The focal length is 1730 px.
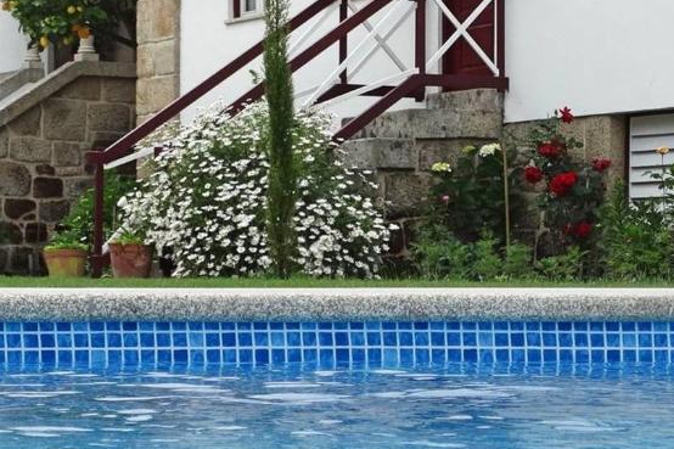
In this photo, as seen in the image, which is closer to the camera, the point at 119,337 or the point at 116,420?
the point at 116,420

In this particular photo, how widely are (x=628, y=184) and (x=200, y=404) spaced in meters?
7.65

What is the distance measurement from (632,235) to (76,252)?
5.97 m

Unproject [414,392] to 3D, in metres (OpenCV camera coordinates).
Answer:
(0.32, 0.70, 7.24)

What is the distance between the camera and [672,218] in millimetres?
12574

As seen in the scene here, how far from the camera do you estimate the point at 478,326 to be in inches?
335

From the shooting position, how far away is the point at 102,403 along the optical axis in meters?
6.91

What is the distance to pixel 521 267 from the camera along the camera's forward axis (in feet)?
42.2

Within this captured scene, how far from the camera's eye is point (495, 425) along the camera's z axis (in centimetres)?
615

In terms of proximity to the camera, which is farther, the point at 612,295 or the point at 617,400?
the point at 612,295

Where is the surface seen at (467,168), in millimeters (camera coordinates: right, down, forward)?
(1062, -454, 14000)

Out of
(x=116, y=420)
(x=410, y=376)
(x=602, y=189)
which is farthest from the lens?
(x=602, y=189)

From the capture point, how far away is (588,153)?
13.9m

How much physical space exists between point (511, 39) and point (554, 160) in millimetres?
1518

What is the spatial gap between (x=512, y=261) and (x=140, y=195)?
3658 mm

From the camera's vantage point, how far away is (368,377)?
25.7 feet

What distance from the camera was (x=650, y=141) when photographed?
13649mm

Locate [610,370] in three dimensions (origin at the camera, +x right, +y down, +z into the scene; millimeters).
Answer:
(1292, 691, 8163)

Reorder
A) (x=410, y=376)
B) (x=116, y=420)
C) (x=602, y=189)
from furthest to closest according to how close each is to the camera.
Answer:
(x=602, y=189) → (x=410, y=376) → (x=116, y=420)

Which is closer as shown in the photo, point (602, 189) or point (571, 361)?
point (571, 361)

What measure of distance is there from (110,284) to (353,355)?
3684 millimetres

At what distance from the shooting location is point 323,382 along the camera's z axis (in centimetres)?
762

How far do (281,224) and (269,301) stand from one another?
13.0ft
